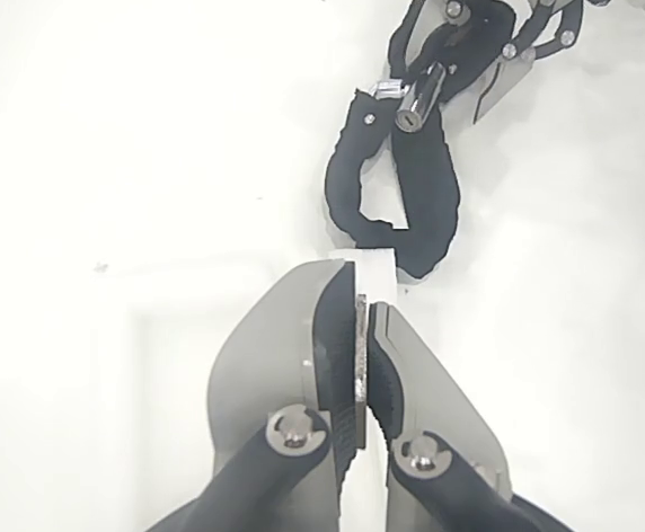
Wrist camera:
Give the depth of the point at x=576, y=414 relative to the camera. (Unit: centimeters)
Measured from the camera, the point at x=576, y=414 is 30cm away.
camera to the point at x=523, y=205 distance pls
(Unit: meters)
From the viewpoint of this photo, the point at x=523, y=205 is 0.35m away.
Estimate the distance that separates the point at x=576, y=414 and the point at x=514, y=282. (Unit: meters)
A string stretched from the point at x=576, y=414 to the point at x=514, y=282 would measure 0.09m.
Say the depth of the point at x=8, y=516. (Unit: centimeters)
Seen from the camera, the point at x=8, y=516 lies at a depth of 29cm.
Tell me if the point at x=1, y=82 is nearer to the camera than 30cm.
No
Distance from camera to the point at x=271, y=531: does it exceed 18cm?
No
